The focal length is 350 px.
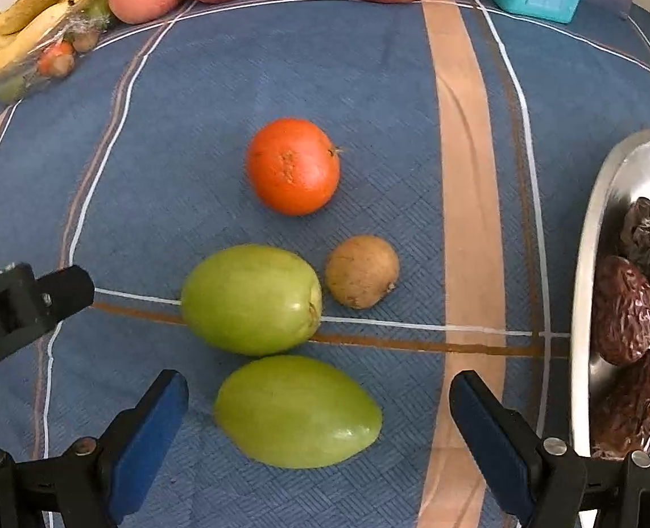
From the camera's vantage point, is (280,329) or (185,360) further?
(185,360)

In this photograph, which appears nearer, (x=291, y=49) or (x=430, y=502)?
(x=430, y=502)

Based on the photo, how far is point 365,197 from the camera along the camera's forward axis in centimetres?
14.4

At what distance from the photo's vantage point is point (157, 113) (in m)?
0.177

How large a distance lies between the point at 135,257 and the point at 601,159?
0.242 meters

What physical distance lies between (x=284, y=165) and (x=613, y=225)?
0.470 ft

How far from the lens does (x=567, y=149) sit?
13.7 cm

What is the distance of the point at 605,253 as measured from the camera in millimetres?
114

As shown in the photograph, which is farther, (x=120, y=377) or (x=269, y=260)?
(x=120, y=377)

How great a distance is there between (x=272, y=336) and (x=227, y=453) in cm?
5.7

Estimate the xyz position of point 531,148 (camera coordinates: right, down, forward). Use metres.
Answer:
(0.099, -0.056, 0.139)

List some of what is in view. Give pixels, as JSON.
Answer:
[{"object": "lowest date", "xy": [628, 405]}, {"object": "bananas", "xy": [42, 20]}]

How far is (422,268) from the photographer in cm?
13.3

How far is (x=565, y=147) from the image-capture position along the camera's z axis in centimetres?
13.8

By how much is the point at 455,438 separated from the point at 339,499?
50 mm

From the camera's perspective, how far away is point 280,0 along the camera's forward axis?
202mm

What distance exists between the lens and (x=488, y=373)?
0.118 m

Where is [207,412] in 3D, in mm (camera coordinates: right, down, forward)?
(-47, 59, 125)
